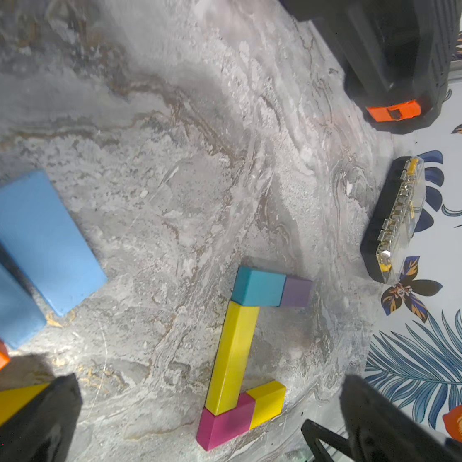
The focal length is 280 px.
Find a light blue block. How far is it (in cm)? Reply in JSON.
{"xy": [38, 240], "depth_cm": 12.2}
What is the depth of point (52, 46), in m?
0.126
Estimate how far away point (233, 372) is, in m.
0.239
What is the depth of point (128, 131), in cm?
15.6
